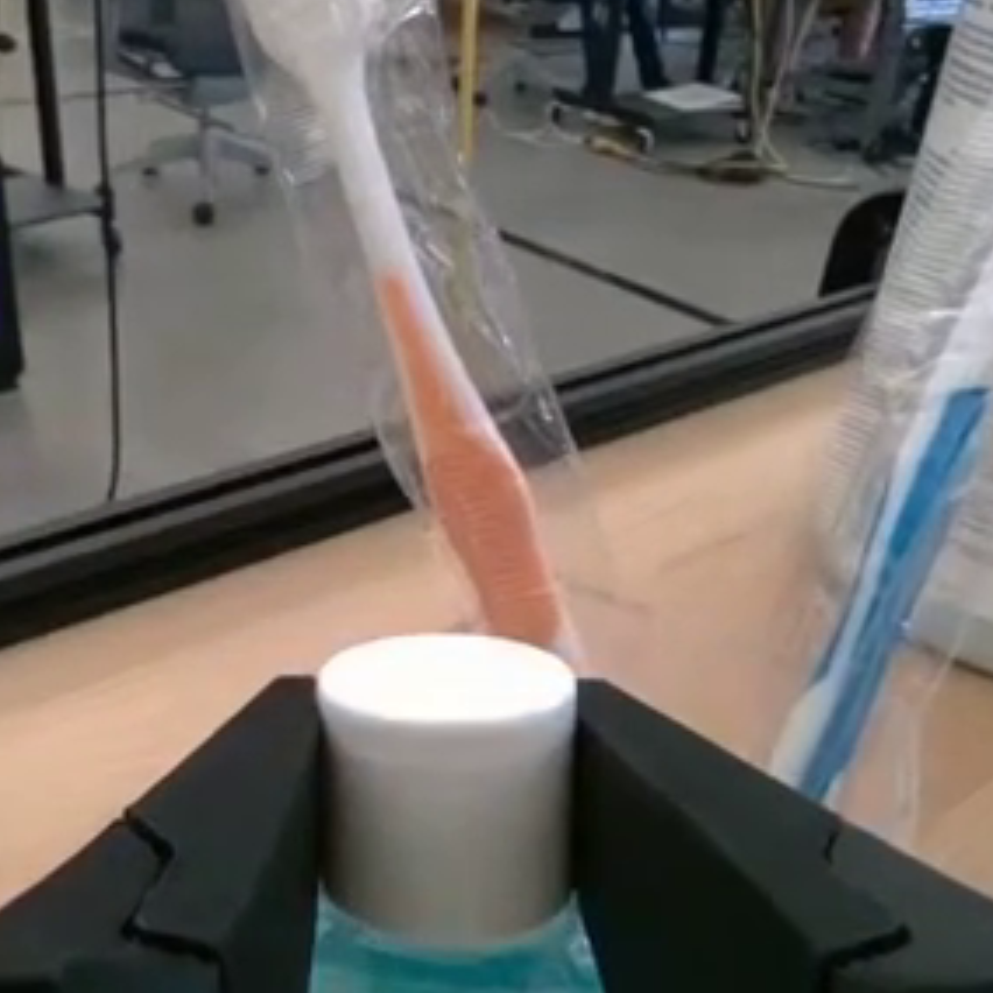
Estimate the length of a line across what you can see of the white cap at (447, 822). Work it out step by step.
Actual span: about 2.8 cm
Edge pixels: (447, 634), (447, 945)
Apparent span = 945 - 634 = 311 px
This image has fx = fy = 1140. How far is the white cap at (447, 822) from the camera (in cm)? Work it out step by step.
Distance = focal length * actual span / apparent span = 1140 * 2.8 / 311 = 10.3 cm
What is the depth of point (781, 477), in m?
0.36
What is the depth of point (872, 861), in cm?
6.9
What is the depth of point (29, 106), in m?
3.21
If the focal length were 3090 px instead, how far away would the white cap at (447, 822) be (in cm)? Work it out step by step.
Distance = focal length * actual span / apparent span = 3090 * 2.8 / 311 = 27.8 cm
